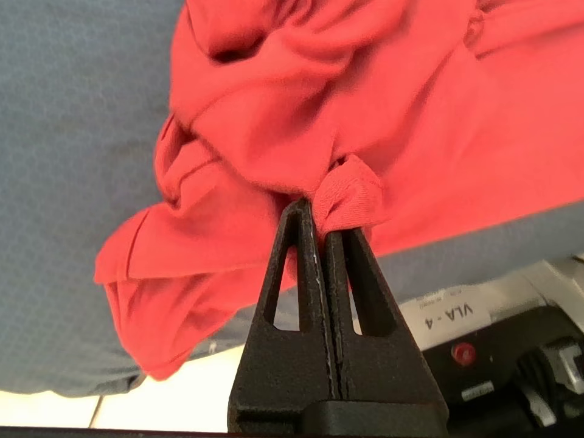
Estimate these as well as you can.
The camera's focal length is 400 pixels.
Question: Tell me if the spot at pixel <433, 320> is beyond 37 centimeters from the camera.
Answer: yes

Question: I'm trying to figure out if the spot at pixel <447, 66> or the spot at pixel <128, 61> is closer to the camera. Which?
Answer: spot at pixel <447, 66>

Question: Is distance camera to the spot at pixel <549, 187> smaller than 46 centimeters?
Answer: yes

